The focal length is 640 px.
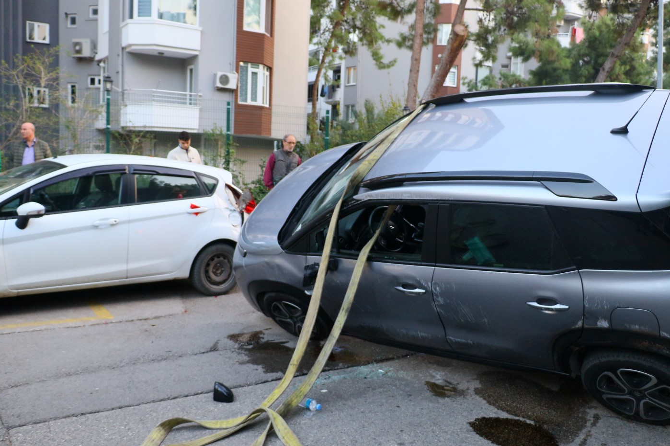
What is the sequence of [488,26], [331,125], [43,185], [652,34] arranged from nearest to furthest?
[43,185], [331,125], [488,26], [652,34]

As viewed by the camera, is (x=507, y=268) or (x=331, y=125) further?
(x=331, y=125)

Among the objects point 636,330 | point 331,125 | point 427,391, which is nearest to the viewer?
point 636,330

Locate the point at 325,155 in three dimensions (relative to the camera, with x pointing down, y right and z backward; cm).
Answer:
(-64, -9, -603)

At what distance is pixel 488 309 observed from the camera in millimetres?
4030

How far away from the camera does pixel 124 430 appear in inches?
149

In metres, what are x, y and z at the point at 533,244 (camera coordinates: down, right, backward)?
(0.13, 1.21, -3.91)

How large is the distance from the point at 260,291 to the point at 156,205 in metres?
2.10

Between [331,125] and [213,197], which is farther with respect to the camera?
[331,125]

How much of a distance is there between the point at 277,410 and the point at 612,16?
72.5ft

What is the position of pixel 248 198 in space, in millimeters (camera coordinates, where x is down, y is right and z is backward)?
(-288, -1025, -7537)

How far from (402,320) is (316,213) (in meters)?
1.07

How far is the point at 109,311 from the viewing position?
648 cm

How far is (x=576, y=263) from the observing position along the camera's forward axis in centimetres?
377

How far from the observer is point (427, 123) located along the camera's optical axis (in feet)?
16.1

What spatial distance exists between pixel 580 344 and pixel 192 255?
4398 mm

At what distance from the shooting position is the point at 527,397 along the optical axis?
14.3ft

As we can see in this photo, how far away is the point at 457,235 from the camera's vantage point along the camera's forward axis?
4.19m

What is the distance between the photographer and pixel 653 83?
32.6 meters

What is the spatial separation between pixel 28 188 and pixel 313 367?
3673 mm

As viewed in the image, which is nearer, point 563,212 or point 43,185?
point 563,212

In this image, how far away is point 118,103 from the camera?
46.8ft

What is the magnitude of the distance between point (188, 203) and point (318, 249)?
2.65 m
